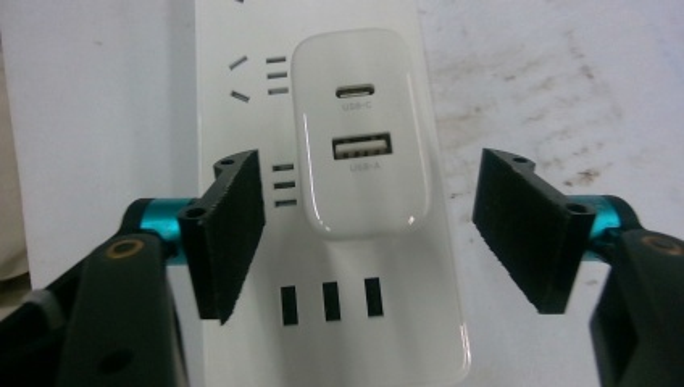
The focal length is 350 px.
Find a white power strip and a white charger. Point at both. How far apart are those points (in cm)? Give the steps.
White power strip: pixel (347, 318), depth ~ 11.3 cm
White charger: pixel (363, 173), depth ~ 12.0 cm
Offset across the image ~ 4.8 cm
Depth offset = 12.0 - 11.3 = 0.7 cm
Distance = sqrt(offset across the image**2 + depth offset**2) = sqrt(4.8**2 + 0.7**2) = 4.9 cm
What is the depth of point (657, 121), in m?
0.154
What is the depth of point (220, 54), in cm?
13.2
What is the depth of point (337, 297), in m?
0.114
